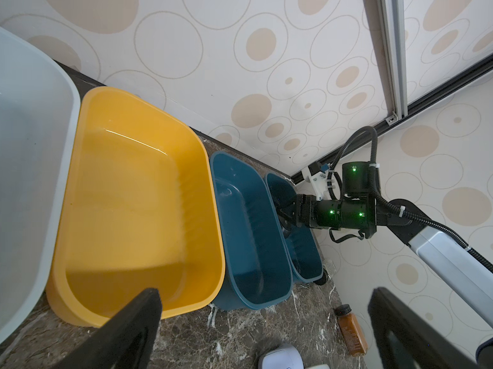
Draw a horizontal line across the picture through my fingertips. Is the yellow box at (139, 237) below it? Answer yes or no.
no
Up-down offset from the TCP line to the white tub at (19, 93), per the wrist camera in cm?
6.4 up
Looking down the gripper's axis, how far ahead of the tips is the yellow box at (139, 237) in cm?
14.0
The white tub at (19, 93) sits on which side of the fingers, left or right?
left
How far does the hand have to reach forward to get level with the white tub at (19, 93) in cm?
16.1
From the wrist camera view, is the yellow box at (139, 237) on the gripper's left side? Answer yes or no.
yes
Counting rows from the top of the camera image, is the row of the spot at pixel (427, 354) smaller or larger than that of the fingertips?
larger
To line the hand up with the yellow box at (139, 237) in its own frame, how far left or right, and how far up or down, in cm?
15.1 left; 9.0 down
